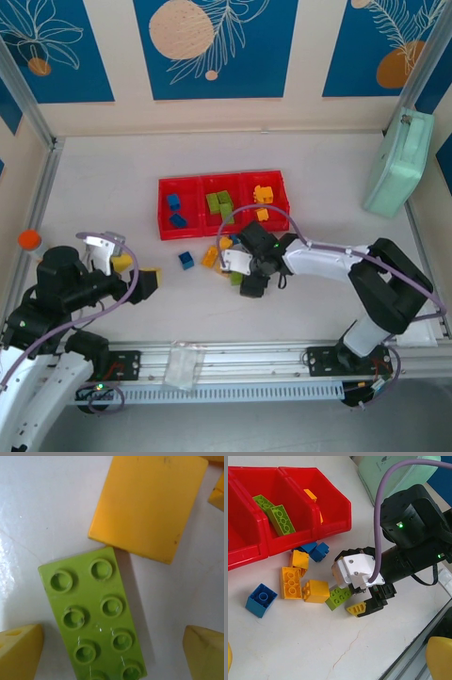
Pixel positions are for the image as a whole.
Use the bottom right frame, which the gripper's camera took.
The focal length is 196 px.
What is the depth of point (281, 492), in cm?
42.9
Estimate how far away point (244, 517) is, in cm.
33.2
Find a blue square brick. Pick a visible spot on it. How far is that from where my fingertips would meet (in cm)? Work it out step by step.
Where the fingertips would meet: at (328, 647), depth ≈ 9.4 cm
Blue square brick: at (261, 600), depth ≈ 29.1 cm
Ahead = object depth − fingertip depth = 29.1 − 9.4 = 19.7 cm
Right of the fingertips ≈ -9.7 cm
Down from the fingertips ≈ 0.3 cm
Straight-line distance = √(ahead² + right² + down²) = √(19.7² + (-9.7)² + 0.3²) = 22.0 cm
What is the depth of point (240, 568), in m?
0.343
